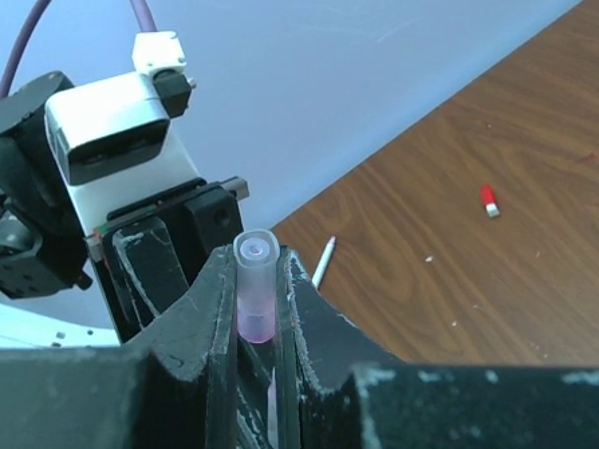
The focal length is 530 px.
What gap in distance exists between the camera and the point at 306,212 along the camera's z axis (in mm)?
756

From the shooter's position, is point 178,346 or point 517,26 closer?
point 178,346

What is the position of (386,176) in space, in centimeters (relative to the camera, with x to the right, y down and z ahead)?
(11.6, -6.5, 71.4)

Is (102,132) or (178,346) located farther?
(102,132)

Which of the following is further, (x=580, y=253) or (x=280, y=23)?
(x=280, y=23)

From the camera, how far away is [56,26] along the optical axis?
0.575 m

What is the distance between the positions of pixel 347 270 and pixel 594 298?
0.855 feet

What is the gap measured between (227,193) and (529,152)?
0.478 metres

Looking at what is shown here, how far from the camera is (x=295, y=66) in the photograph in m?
0.698

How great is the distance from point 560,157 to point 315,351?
1.899ft

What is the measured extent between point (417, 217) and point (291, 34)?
28.4 cm

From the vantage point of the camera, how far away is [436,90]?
2.512 feet

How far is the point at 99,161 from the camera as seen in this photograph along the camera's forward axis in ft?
0.655

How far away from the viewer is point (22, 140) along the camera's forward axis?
251 millimetres

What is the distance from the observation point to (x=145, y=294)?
21.5 centimetres

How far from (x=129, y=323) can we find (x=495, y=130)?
0.549 metres

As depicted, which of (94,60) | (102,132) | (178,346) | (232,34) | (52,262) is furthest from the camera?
(232,34)

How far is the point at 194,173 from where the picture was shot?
241mm

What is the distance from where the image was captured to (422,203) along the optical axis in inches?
25.41

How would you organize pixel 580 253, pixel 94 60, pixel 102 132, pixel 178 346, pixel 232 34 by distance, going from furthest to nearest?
1. pixel 232 34
2. pixel 94 60
3. pixel 580 253
4. pixel 102 132
5. pixel 178 346

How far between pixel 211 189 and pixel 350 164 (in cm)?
56.0

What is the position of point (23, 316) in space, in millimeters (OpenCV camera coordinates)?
(-261, 88, 484)

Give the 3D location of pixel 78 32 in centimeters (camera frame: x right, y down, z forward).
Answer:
(-25.8, -22.4, 58.7)
